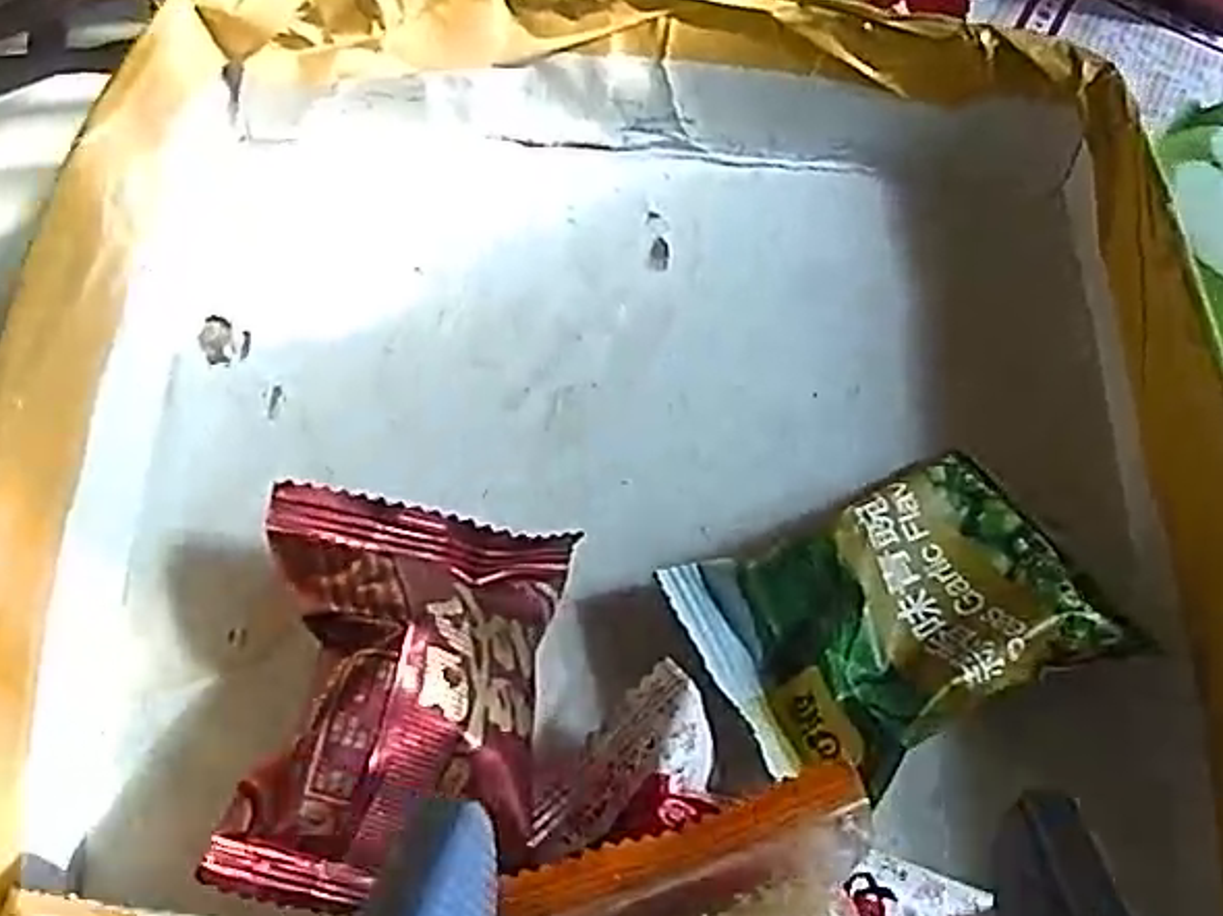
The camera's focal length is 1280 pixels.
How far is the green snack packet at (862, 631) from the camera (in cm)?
20.7
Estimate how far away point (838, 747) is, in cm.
18.4
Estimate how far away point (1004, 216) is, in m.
0.249
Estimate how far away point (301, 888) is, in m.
0.160
